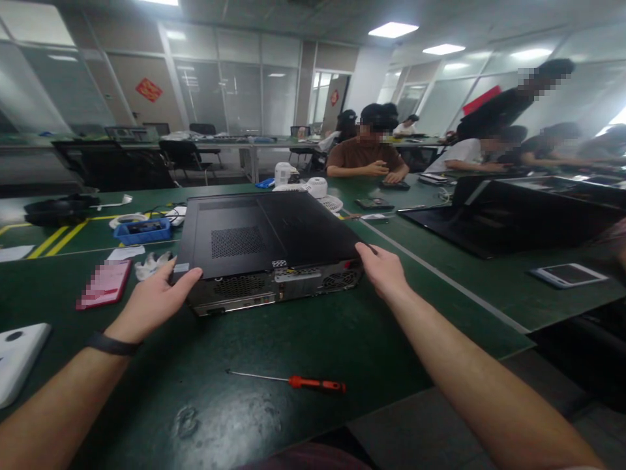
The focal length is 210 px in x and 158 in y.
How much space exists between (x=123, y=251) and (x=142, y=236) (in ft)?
0.248

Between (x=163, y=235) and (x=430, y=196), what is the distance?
1.298 metres

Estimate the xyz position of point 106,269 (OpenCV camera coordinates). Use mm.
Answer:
(-512, 114, 441)

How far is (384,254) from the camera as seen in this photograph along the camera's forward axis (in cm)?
40.9

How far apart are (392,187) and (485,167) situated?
1.055 meters

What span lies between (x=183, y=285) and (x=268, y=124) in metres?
8.292

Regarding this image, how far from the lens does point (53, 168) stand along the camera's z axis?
1.673 m

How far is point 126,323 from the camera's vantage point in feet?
0.722

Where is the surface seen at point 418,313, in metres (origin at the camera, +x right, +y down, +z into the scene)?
(0.148, 0.150, 0.323)

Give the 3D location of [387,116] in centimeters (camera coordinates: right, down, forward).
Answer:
(41.8, -91.3, 127.9)

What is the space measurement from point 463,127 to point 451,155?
54.5 centimetres

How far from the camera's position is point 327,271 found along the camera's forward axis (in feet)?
1.361

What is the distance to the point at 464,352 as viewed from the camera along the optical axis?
29.1 centimetres

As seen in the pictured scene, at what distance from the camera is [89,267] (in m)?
0.473

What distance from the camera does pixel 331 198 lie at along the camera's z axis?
88.2 cm

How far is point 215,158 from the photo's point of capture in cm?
407.5

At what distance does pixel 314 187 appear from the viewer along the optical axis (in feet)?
2.720
